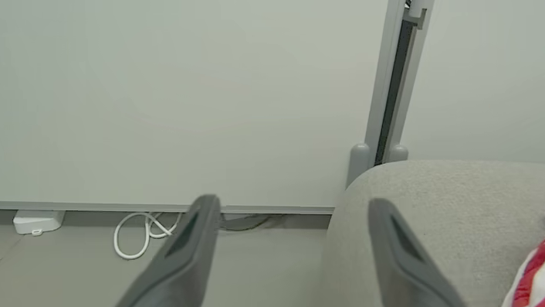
the point at (269, 42) depth from viewpoint: 68 centimeters
the point at (113, 237) camera distance: 86 centimeters
the point at (93, 121) depth from viewpoint: 75 centimeters
line length the point at (269, 42) to the point at (147, 15): 21 centimeters
the point at (458, 25) → the point at (282, 35) length: 31 centimeters
farther from viewpoint the point at (96, 219) vs the point at (282, 35): the point at (96, 219)
